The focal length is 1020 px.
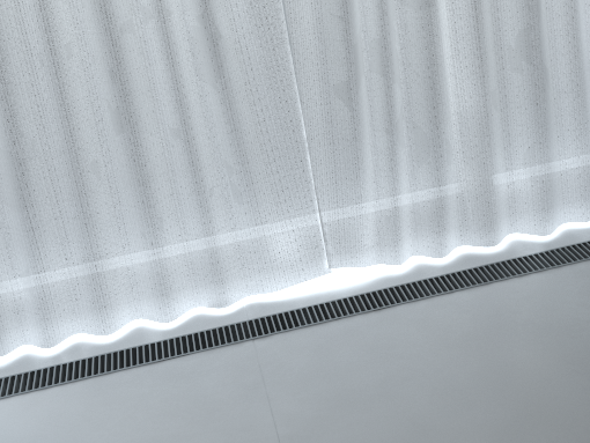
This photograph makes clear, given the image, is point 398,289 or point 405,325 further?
point 398,289

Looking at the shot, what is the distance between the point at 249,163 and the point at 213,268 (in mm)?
318

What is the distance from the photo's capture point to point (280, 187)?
2.83 metres

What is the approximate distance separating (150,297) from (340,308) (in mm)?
523

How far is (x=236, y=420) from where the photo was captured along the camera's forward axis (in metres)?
2.40

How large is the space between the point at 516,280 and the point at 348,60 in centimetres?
75

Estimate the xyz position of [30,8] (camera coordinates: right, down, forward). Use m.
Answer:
(-0.66, -0.53, 2.55)

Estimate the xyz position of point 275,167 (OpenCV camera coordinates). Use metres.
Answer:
(-0.05, -0.15, 2.81)

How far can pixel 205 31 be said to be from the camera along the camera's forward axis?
8.54 feet

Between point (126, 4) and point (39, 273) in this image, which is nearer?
point (126, 4)

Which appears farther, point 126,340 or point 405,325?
point 126,340

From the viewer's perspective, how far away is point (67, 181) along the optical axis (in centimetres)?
272

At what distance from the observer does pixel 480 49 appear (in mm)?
2754

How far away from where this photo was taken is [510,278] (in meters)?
2.80

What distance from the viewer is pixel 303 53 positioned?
270 centimetres

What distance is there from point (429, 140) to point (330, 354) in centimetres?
67

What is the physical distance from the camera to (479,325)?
8.52 ft

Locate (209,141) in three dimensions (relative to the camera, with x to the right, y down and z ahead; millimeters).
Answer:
(-229, -217, 2769)

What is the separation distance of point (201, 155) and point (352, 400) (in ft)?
2.59

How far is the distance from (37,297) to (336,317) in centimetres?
80

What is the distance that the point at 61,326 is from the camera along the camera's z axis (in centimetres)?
286
